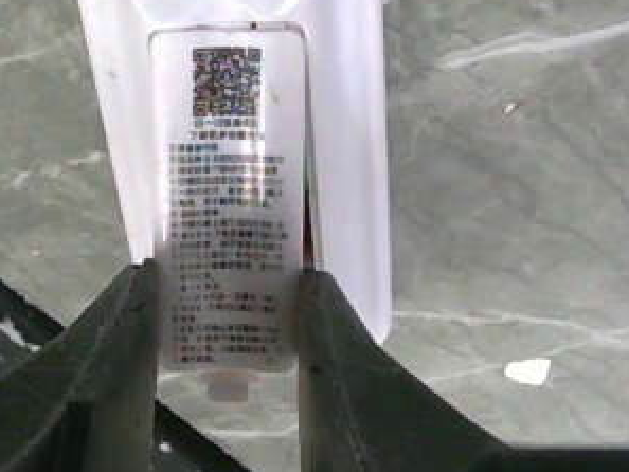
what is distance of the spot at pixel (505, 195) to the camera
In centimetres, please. 18.4 centimetres or so.
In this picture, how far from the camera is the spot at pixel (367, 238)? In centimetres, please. Depth: 17.6 centimetres.
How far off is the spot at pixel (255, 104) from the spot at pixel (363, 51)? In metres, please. About 0.021 metres.
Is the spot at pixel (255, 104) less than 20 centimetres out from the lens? Yep
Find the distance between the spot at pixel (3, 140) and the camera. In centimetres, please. It's 17.7 centimetres away.
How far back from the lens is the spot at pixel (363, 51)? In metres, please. It's roughly 0.150 metres from the lens.
